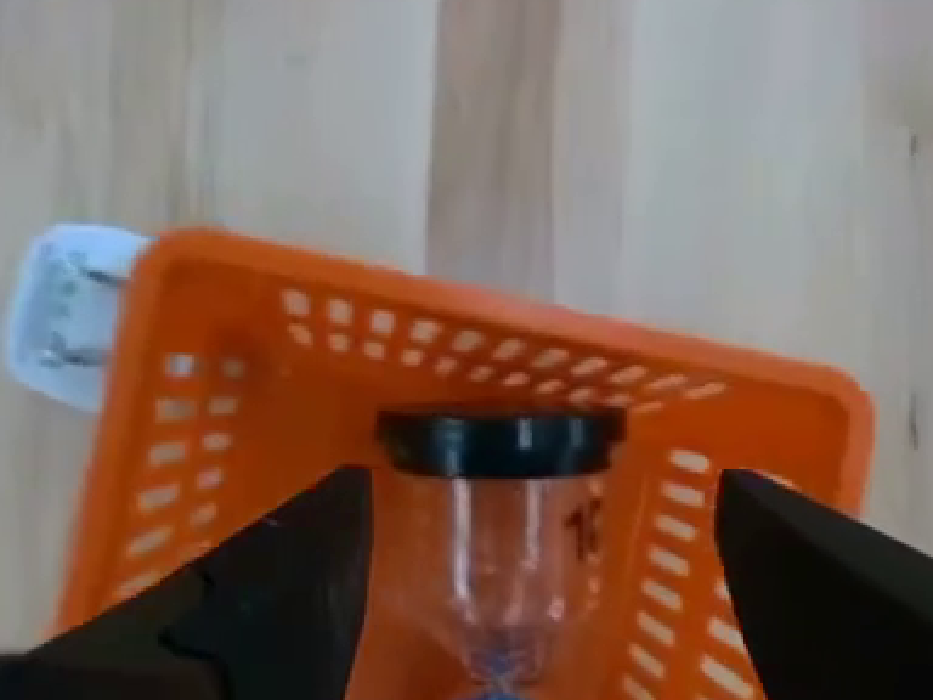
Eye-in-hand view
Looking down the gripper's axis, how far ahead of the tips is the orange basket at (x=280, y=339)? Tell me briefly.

The gripper's remaining advance to be level with the orange basket at (x=280, y=339) is 0.041 metres.

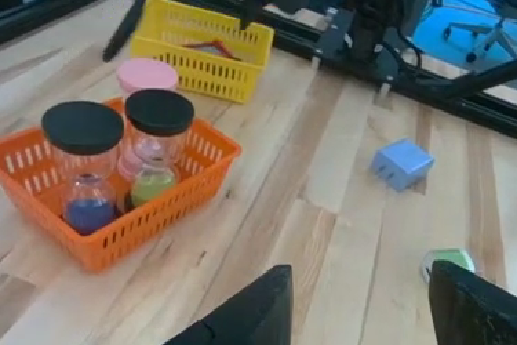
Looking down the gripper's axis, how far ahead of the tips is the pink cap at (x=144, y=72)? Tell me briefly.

The gripper's remaining advance to be level with the pink cap at (x=144, y=72) is 0.252 metres.

